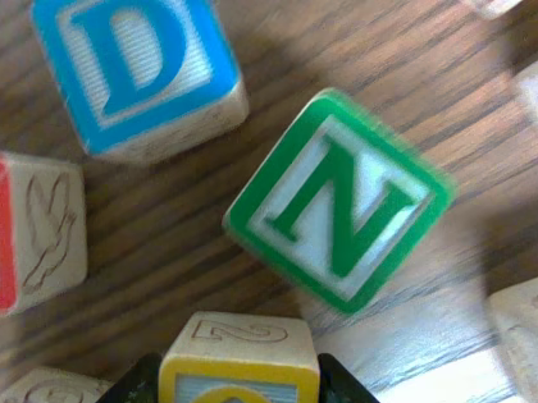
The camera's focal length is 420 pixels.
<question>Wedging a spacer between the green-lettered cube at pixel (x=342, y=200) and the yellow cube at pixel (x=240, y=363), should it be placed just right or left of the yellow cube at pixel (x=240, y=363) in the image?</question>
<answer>right</answer>
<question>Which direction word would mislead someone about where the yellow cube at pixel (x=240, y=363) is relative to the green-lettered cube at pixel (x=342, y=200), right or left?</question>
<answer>right</answer>
